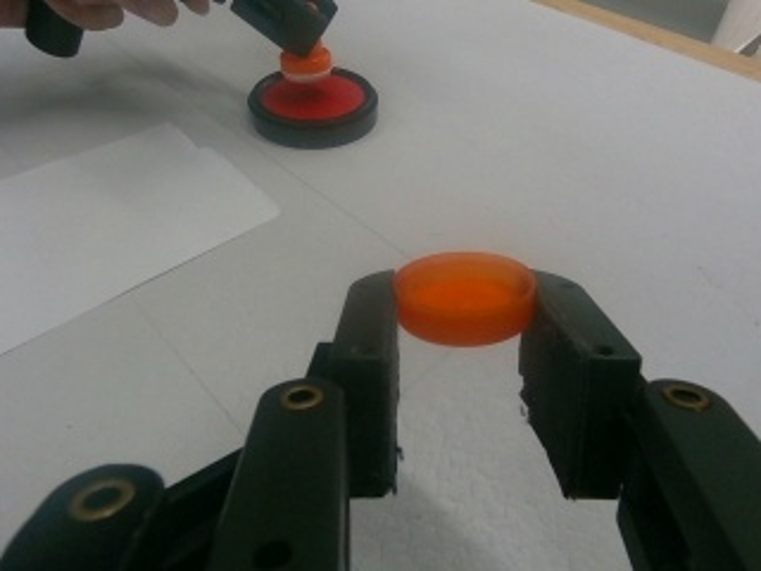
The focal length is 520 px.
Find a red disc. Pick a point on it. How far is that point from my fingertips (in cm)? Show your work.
Where the fingertips would meet: pixel (455, 324), depth ≈ 11.2 cm
Red disc: pixel (319, 101), depth ≈ 27.4 cm
Ahead = object depth − fingertip depth = 27.4 − 11.2 = 16.2 cm
Right of the fingertips ≈ -5.9 cm
Down from the fingertips ≈ -10.7 cm
Straight-line distance = √(ahead² + right² + down²) = √(16.2² + (-5.9)² + (-10.7)²) = 20.3 cm
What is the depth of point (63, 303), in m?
0.187
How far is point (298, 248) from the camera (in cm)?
21.3
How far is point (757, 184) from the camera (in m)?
0.262
